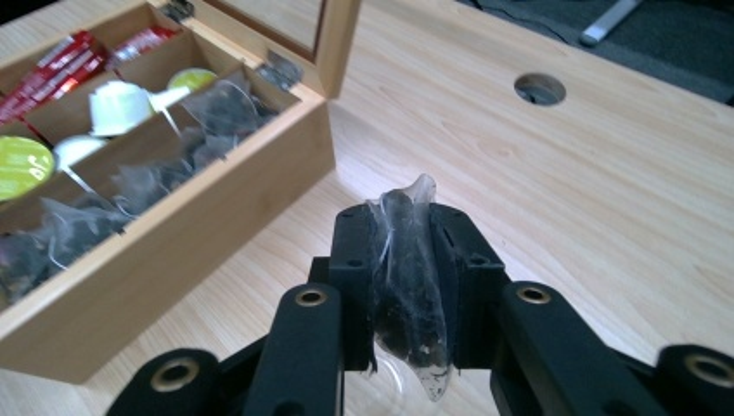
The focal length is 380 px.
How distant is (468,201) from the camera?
29.9 centimetres

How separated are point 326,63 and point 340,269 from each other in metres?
0.211

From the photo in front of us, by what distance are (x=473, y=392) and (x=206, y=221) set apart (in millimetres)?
194

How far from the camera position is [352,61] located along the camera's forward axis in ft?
1.314

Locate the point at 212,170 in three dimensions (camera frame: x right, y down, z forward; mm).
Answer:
(-93, -22, 227)

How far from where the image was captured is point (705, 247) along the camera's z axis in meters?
0.273

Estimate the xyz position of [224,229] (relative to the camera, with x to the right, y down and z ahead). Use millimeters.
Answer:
(-96, 15, 253)

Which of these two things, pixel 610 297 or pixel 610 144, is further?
pixel 610 144

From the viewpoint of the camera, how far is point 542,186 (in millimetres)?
306

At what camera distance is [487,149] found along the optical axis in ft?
1.077

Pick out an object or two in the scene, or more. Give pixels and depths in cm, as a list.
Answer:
- box (198,226): 23.4 cm

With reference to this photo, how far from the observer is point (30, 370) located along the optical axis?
19.7 centimetres

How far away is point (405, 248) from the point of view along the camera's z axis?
89 mm

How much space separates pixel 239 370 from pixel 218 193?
185 mm

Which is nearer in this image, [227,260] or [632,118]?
[227,260]

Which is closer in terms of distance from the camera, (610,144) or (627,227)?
(627,227)

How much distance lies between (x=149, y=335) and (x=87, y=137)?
0.147 m

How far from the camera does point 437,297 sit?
81 mm
